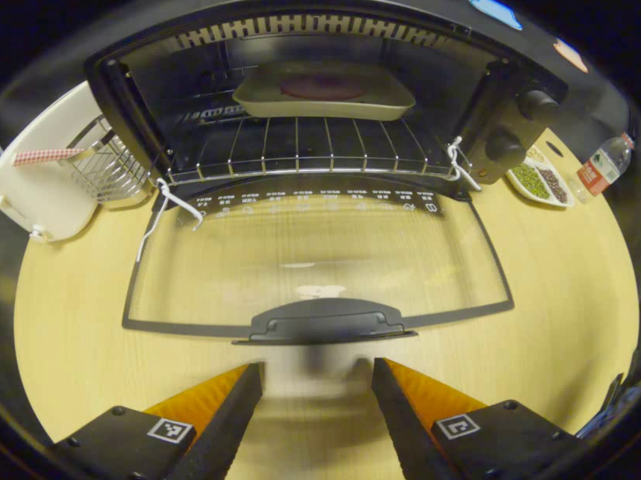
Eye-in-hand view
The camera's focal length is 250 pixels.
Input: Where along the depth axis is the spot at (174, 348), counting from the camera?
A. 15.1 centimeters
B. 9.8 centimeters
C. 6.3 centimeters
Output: A
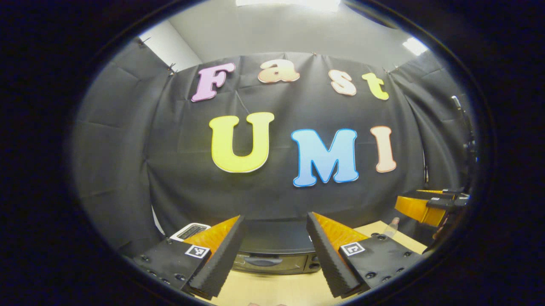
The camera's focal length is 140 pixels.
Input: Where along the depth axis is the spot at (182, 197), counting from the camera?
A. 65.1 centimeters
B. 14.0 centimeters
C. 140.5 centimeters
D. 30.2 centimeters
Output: A
